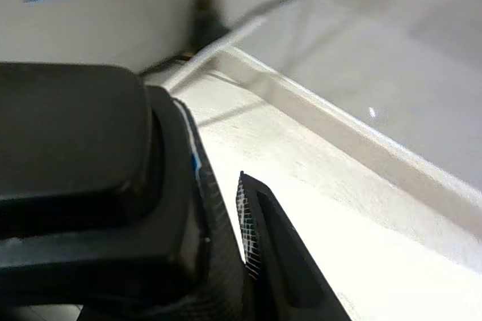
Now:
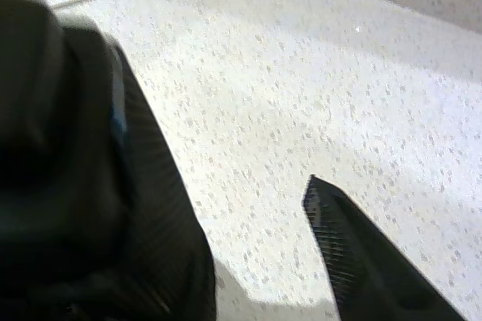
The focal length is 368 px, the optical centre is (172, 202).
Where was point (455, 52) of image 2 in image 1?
[410, 218]
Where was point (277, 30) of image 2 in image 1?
[294, 183]
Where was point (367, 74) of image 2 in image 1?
[350, 226]
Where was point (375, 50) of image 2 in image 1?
[358, 209]
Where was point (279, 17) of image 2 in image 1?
[297, 172]
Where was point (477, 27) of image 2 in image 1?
[427, 203]
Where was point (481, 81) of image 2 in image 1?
[423, 244]
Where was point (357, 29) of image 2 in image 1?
[348, 190]
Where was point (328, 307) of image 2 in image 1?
out of view
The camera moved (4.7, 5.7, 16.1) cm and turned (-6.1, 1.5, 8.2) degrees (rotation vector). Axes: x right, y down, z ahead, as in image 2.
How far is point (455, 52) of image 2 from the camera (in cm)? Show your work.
Match in image 1: (410, 218)
Lens distortion: small
Without the rotation = (410, 218) rotated by (6.1, -1.5, -8.2) degrees = (395, 146)
Shift in y = 146 - 52 = 94 px
Pixels from centre = 146 - 202 = -56 px
Depth = (focal length * move down - pixels from centre * move ahead) / shift = (368 * 5.7 - (-56) * 16.1) / 94 = (2097.6 - (-901.6)) / 94 = 2999.2 / 94 = 31.9 cm
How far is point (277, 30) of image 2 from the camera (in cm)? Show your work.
Match in image 1: (294, 183)
Lens distortion: small
Without the rotation = (294, 183) rotated by (6.1, -1.5, -8.2) degrees = (278, 127)
Shift in y = 127 - 30 = 97 px
Pixels from centre = 127 - 202 = -75 px
Depth = (focal length * move down - pixels from centre * move ahead) / shift = (368 * 5.7 - (-75) * 16.1) / 97 = (2097.6 - (-1207.5)) / 97 = 3305.1 / 97 = 34.1 cm
